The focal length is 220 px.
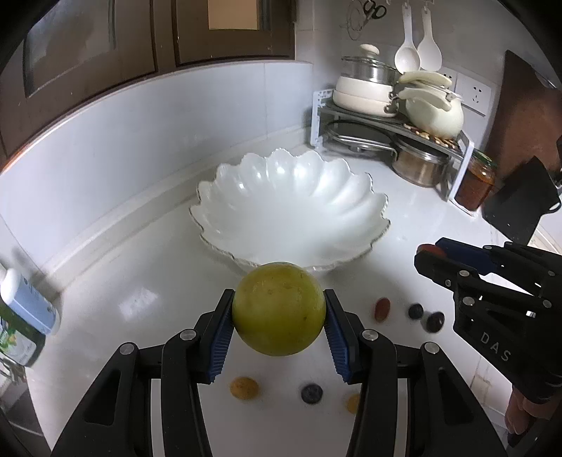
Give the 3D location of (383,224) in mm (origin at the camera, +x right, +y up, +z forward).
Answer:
(134, 18, 254)

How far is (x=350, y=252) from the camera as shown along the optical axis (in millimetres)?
266

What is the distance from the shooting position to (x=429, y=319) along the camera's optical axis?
0.21m

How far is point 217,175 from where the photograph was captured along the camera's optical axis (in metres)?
0.34

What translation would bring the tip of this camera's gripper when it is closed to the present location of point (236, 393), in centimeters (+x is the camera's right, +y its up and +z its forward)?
(-4.0, -11.2, 3.3)

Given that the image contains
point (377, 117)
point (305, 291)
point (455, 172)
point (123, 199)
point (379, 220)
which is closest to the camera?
point (305, 291)

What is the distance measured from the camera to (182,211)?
38.2 centimetres

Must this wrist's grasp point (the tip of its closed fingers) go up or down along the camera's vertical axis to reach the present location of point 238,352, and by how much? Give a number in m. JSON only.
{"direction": "down", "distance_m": 0.091}

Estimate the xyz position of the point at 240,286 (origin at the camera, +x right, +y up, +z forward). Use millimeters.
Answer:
(-18, -23, 100)

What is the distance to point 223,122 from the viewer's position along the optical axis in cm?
38.6

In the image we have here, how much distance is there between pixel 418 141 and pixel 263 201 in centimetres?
36.4

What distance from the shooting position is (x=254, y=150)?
47.9cm

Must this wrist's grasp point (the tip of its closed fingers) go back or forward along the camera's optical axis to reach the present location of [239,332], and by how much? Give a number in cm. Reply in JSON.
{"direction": "back", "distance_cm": 3.5}

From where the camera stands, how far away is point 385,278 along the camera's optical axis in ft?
0.90

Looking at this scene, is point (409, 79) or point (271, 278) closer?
point (271, 278)

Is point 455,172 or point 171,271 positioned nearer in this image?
point 171,271

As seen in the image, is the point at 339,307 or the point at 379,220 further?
the point at 379,220

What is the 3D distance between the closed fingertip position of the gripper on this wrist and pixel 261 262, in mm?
156

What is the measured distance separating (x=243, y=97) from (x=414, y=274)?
1.507ft

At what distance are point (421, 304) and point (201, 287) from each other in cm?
30.1

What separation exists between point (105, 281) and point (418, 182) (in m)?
0.69

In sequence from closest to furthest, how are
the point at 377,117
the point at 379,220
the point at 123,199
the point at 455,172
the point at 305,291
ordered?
the point at 305,291 → the point at 379,220 → the point at 123,199 → the point at 377,117 → the point at 455,172

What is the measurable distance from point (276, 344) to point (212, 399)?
0.528 ft

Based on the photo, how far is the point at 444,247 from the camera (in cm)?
13.0

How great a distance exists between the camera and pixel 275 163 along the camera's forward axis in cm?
39.2

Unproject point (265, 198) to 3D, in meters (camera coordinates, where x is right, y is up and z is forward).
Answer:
(-0.024, 0.070, 0.379)

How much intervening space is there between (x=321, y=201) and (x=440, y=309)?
0.880 ft
